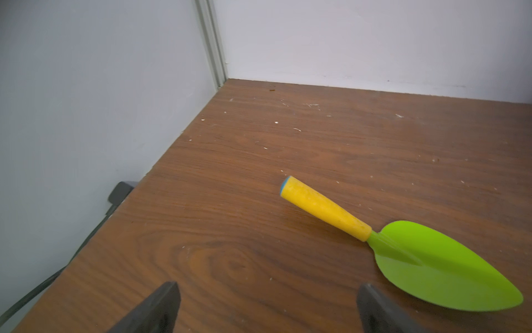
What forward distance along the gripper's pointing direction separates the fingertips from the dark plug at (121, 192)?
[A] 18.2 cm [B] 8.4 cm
A
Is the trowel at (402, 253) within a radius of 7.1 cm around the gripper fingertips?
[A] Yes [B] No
B
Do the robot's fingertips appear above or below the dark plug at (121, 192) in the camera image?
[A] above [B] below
B
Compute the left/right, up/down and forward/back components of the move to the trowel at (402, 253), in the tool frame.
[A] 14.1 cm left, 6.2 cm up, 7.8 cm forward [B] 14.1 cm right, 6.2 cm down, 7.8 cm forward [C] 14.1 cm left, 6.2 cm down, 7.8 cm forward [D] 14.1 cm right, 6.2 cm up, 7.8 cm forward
B
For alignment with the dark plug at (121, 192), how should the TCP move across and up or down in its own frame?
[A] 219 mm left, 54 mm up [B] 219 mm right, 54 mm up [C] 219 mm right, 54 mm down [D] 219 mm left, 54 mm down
D
